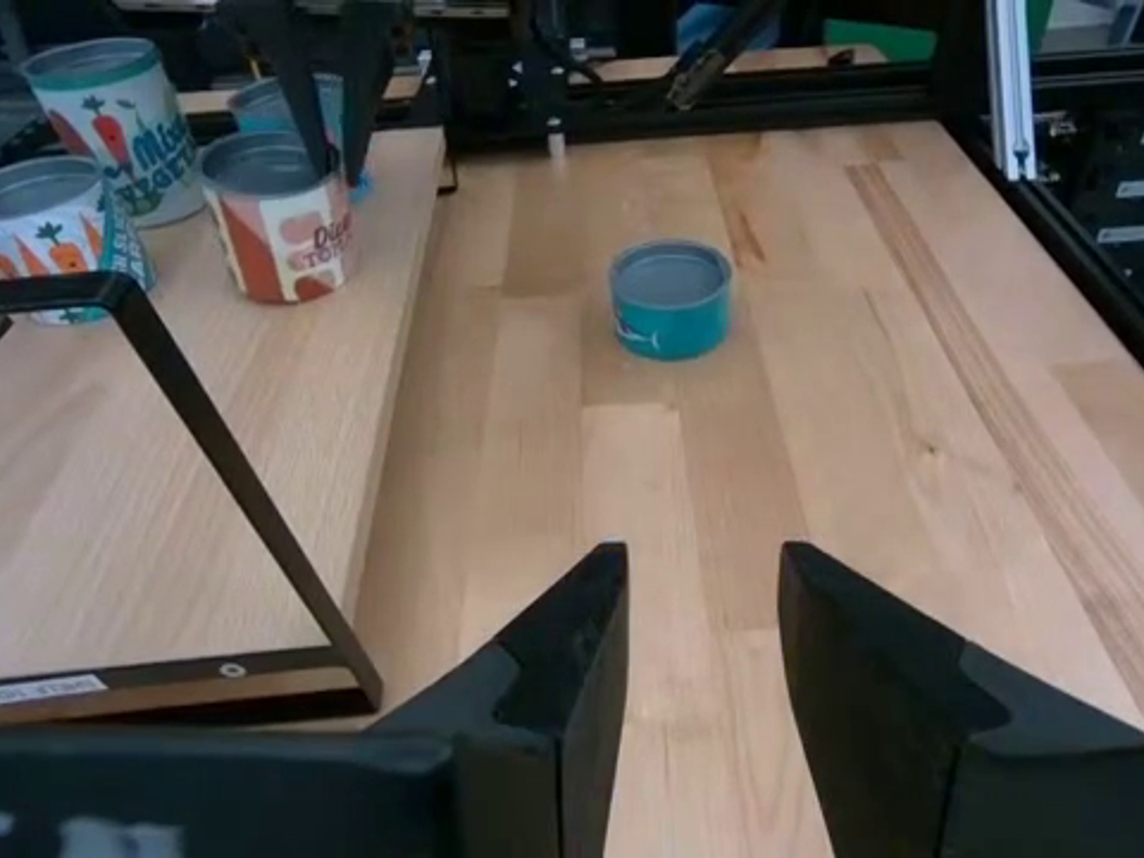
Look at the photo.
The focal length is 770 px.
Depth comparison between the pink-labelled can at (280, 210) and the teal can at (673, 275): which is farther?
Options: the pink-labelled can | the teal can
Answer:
the teal can
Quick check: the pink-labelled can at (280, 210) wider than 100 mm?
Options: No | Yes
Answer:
No
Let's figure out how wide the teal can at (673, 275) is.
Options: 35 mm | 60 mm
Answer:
60 mm
